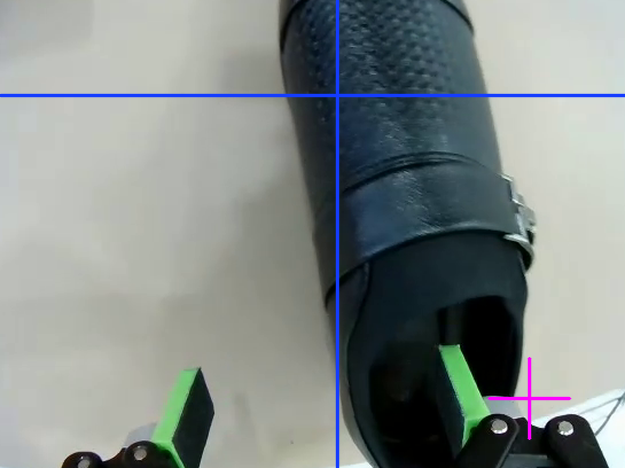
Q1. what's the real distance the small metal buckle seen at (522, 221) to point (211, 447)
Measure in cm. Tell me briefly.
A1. From the small metal buckle seen at (522, 221) to point (211, 447) it is 21.5cm.

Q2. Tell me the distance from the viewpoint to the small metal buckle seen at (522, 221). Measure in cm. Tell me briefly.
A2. Measured from the camera, the small metal buckle seen at (522, 221) is 12.0cm away.

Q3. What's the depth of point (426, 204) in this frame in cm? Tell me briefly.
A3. Point (426, 204) sits 11.4cm from the camera.

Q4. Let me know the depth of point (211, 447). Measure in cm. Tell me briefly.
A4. The estimated depth of point (211, 447) from the camera is 22.8cm.

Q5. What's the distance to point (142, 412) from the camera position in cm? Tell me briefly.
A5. Looking through the camera, point (142, 412) is about 21.6cm away.

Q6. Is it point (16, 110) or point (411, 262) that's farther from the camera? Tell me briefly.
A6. Between point (16, 110) and point (411, 262), the one lying at greater depth is point (16, 110).

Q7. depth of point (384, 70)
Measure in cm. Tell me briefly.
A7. The depth of point (384, 70) is 12.5cm.

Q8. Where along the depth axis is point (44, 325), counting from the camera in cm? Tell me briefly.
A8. The depth of point (44, 325) is 19.4cm.

